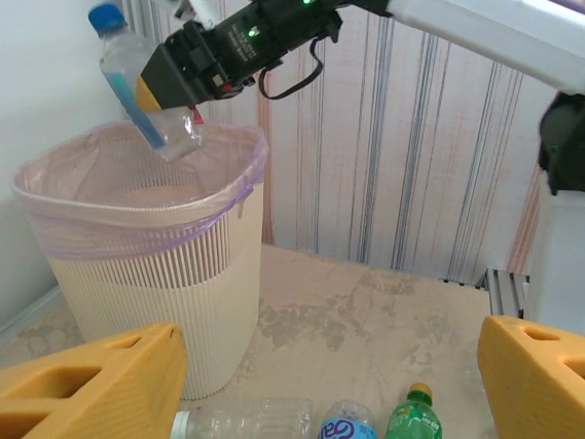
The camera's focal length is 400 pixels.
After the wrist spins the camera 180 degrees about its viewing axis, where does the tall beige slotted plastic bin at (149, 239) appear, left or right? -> right
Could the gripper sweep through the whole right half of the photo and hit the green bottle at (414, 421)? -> yes
